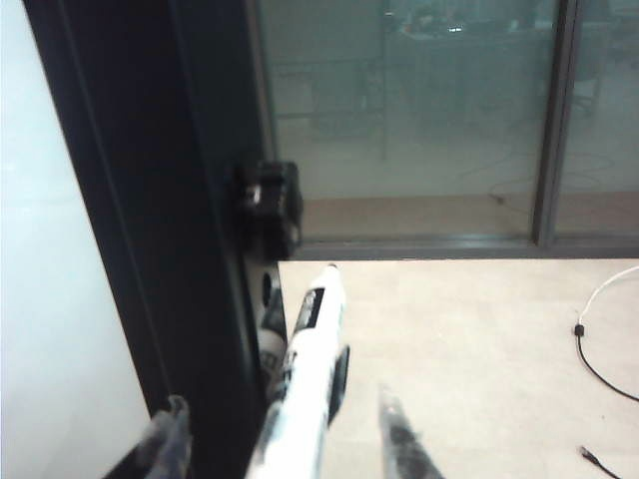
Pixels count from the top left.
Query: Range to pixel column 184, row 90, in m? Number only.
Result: 0.07
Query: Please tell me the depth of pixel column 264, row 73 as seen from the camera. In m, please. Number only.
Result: 1.60
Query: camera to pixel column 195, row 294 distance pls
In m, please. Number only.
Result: 0.09
